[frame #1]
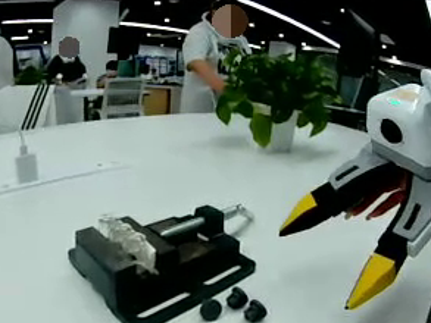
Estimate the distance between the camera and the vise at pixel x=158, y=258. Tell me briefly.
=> About 24.2 cm.
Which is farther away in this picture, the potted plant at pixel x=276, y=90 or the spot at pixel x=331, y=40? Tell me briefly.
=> The spot at pixel x=331, y=40 is the farther one.
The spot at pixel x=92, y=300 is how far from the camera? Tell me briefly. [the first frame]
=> Roughly 23.2 cm.
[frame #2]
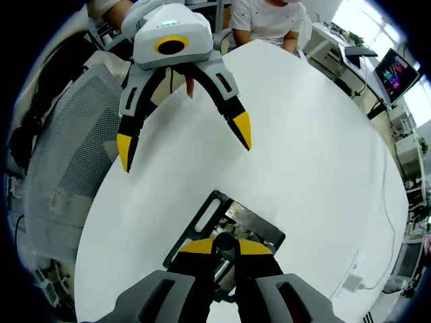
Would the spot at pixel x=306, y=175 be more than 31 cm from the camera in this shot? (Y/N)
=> N
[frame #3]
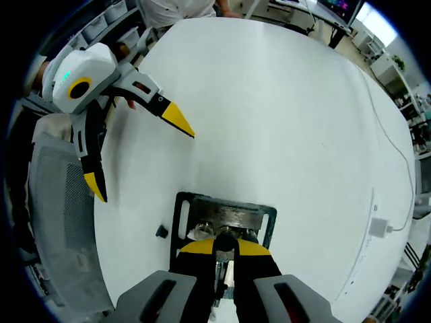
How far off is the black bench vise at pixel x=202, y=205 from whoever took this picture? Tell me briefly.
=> The depth is 14.4 cm.
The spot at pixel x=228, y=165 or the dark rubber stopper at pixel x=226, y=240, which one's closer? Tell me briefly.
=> The dark rubber stopper at pixel x=226, y=240, it seems.
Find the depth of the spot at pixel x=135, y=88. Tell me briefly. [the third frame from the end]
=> 328.9 cm, roughly.
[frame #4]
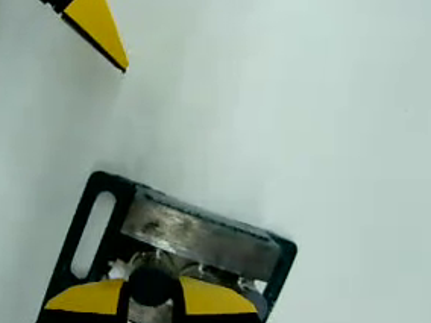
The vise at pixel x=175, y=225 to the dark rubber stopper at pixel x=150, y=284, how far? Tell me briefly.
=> 3.4 cm or so.
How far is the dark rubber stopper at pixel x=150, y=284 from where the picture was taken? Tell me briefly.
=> 12.0 cm or so.
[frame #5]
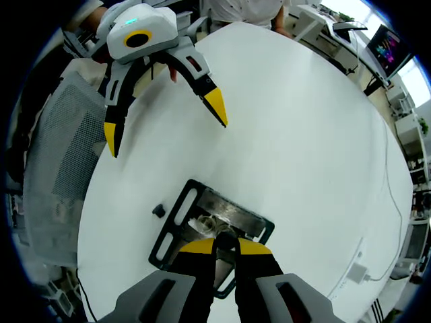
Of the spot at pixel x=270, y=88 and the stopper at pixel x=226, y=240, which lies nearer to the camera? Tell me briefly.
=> the stopper at pixel x=226, y=240
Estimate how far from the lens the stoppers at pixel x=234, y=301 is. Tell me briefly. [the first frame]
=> I'd estimate 24.3 cm.
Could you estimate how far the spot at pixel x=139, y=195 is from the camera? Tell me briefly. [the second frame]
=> Estimated at 20.2 cm.
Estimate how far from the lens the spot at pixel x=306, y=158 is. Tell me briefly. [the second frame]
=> Close to 23.2 cm.
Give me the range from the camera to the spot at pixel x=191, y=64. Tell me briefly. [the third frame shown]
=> The depth is 21.4 cm.
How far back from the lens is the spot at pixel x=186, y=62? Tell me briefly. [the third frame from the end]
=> Its depth is about 21.5 cm.
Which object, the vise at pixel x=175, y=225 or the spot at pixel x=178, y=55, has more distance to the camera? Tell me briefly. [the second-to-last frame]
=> The spot at pixel x=178, y=55 sits farther back.
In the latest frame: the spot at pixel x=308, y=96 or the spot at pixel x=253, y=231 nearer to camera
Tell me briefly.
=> The spot at pixel x=253, y=231, by the look of it.
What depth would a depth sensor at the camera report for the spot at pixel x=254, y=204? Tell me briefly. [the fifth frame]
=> The camera is 19.1 cm from the spot at pixel x=254, y=204.
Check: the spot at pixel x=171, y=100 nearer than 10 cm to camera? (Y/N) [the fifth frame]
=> N
